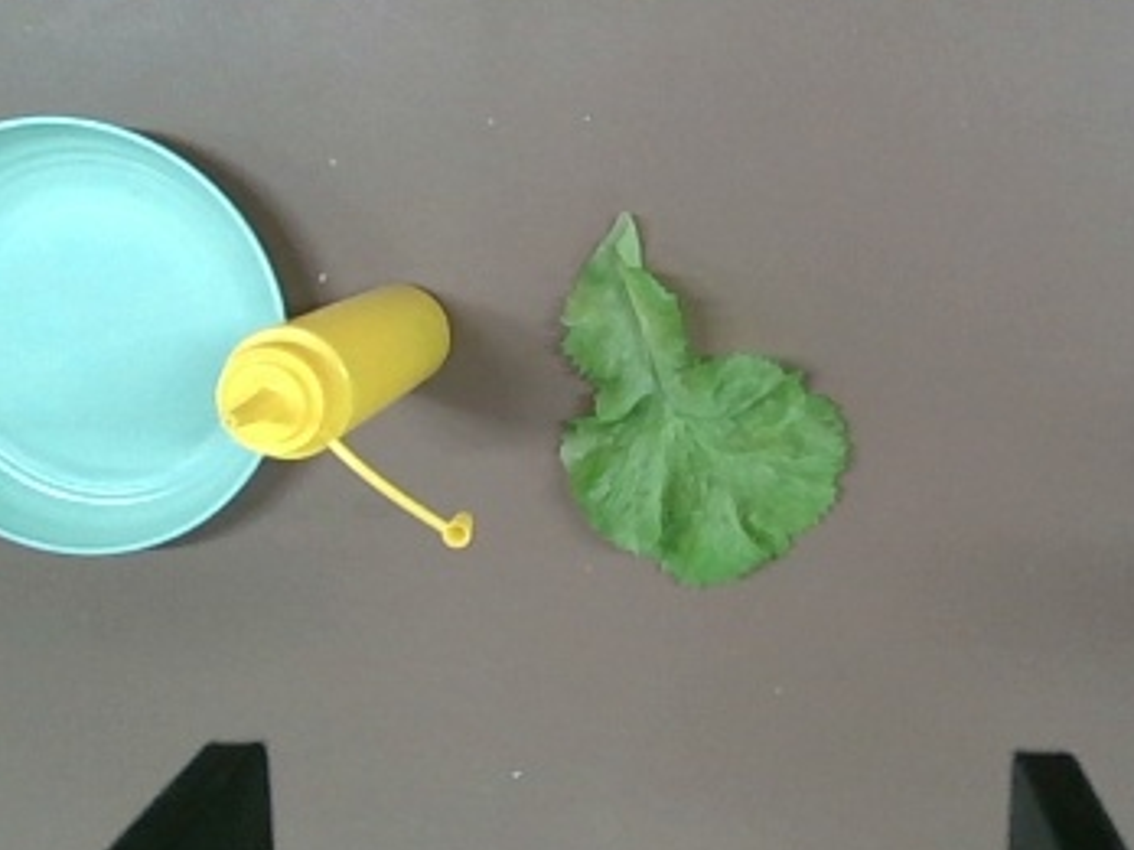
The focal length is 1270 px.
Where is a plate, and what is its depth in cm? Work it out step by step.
Pixel: (57, 284)
Edge pixels: (25, 543), (98, 126)
Apparent span = √((98 - 25)² + (543 - 126)²) = 423 px
Actual span ≈ 19.6 cm
Distance = focal length × actual span / apparent span = 1270 × 19.6 / 423 = 58.8 cm
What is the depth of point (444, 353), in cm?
56.9
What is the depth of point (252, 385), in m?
0.426
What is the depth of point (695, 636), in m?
0.597
